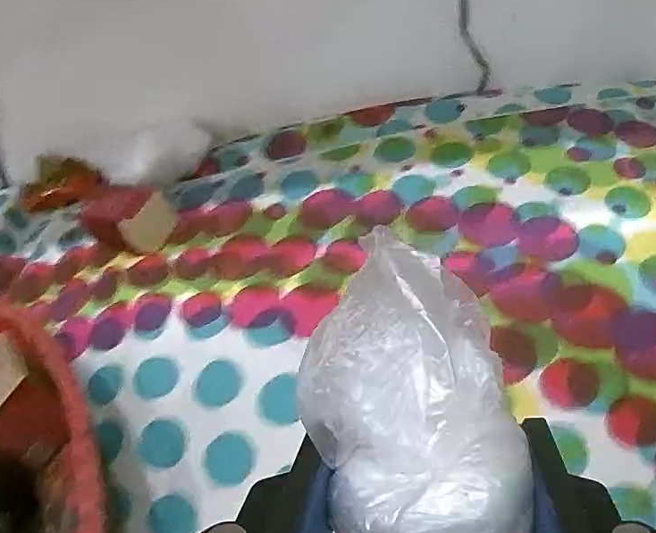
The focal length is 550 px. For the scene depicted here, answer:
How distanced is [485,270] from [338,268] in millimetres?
71

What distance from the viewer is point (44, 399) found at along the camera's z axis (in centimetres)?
22.7

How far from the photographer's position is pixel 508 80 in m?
0.330

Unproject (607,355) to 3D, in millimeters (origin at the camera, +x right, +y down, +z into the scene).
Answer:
(109, 35, 196)

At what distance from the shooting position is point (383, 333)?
4.25 inches

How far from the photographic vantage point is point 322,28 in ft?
1.033

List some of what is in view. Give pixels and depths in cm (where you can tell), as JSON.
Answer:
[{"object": "red basket", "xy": [75, 393], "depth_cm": 21.2}, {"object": "crumpled clear plastic bag", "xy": [406, 402]}]

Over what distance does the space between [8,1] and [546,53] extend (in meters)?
0.361

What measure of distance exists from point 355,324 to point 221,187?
0.250 meters

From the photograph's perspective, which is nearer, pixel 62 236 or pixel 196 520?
pixel 196 520

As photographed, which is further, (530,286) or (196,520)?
(530,286)

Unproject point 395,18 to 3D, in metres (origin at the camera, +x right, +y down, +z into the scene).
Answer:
(0.036, -0.150, 0.307)

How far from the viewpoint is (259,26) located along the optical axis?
0.316m

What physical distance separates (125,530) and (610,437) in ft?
0.656

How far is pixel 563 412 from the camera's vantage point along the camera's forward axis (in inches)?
7.35

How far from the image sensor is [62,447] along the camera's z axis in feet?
0.792

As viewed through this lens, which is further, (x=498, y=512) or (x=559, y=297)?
(x=559, y=297)

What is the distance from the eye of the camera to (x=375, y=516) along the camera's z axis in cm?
9.0
